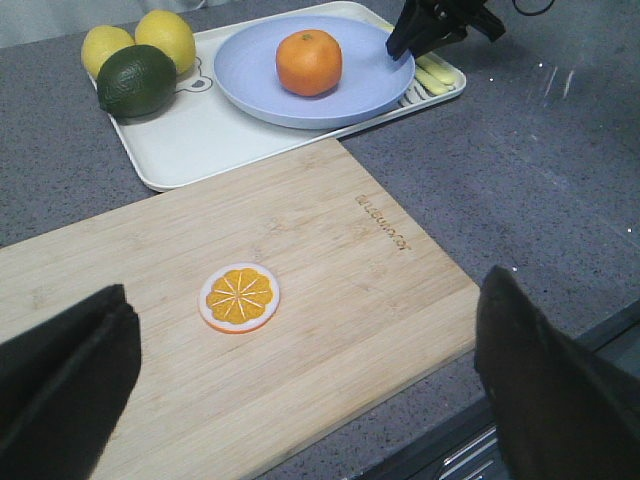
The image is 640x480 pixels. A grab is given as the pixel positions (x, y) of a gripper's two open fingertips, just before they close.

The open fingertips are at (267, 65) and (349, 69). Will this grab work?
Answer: Yes

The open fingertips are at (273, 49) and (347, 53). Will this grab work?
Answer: No

